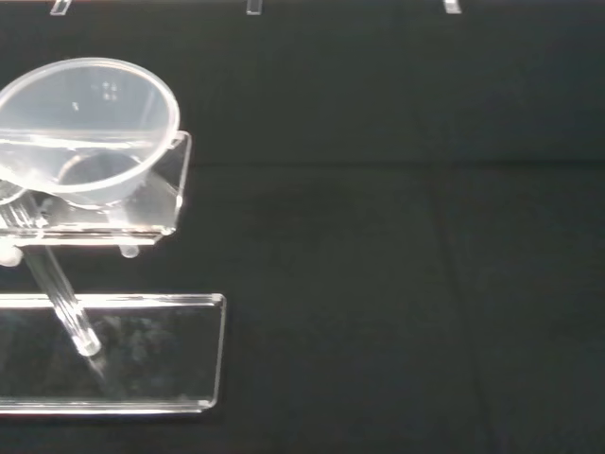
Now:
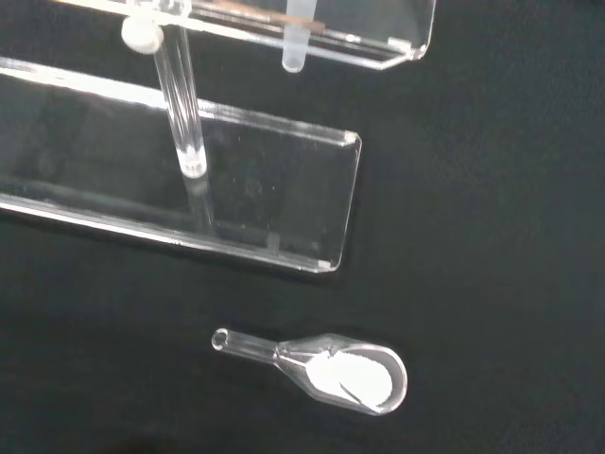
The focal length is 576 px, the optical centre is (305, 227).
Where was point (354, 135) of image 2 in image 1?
[219, 295]
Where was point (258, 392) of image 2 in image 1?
out of view
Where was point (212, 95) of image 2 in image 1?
[103, 289]
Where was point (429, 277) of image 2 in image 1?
[291, 395]
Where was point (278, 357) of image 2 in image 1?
out of view
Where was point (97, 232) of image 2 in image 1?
[13, 416]
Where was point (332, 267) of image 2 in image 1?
[210, 403]
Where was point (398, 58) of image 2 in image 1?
[159, 235]
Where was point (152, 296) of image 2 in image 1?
out of view
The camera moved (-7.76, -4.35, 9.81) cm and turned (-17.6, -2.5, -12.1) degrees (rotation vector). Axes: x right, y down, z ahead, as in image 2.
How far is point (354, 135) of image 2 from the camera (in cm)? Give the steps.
Same point in image 1: (219, 295)
Lens distortion: small
Without the rotation = (219, 295) rotated by (17.6, 2.5, 12.1) degrees = (250, 101)
Disparity in x = 250 - 354 = -104 px
Pixels from centre = 250 - 305 = -55 px
Depth = (focal length * move right - pixels from centre * move ahead) / disparity = (576 * (-7.76) - (-55) * 9.81) / (-104) = (-4469.76 - (-539.55)) / (-104) = -3930.21 / (-104) = 37.8 cm
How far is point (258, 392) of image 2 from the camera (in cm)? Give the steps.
Same point in image 1: out of view, so can't triangulate
Depth ~ 31.3 cm
